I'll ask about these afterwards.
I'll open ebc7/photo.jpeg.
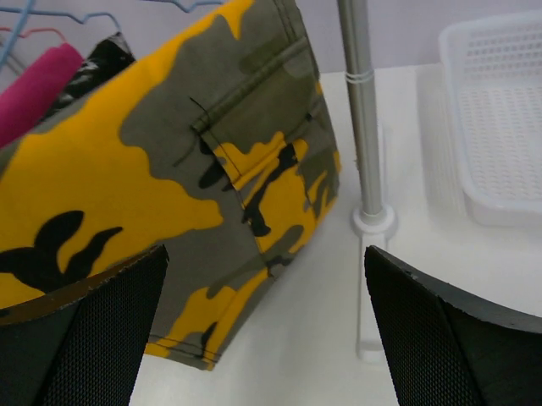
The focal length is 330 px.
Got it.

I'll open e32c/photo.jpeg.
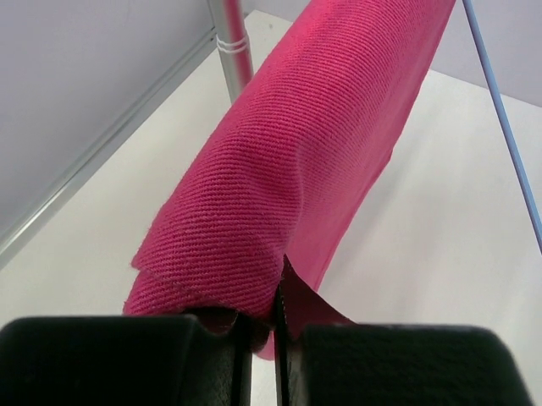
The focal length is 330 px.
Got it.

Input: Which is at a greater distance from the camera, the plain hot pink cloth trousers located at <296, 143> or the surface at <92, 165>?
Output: the surface at <92, 165>
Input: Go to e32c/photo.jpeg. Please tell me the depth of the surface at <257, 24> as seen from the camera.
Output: 63.0 cm
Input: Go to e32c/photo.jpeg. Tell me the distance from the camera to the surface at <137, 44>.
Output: 57.5 cm
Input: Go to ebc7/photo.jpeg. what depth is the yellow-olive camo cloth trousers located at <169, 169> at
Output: 21.7 cm
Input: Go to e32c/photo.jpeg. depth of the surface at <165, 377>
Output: 3.0 cm
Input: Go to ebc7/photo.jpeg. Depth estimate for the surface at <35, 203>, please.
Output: 17.4 cm
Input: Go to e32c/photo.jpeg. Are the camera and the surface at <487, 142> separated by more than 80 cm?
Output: no
